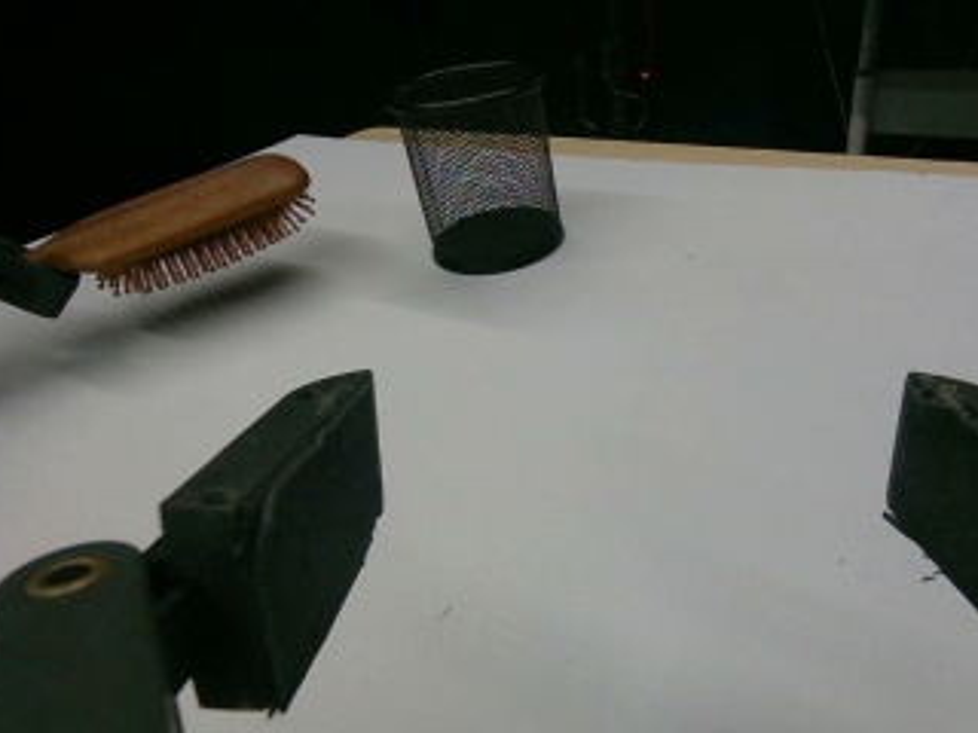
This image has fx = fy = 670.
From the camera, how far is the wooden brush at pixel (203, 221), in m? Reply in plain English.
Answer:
Along the camera's viewing axis, the wooden brush at pixel (203, 221) is 0.355 meters out.
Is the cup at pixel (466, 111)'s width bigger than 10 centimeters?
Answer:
No
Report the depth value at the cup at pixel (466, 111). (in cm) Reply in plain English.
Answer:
The cup at pixel (466, 111) sits 33.1 centimeters from the camera.
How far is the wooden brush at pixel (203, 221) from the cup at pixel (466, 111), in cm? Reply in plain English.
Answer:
The wooden brush at pixel (203, 221) and the cup at pixel (466, 111) sit about 15.6 centimeters from each other.
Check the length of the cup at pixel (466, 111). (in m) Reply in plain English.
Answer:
The maximum extent of the cup at pixel (466, 111) is roughly 0.119 meters.
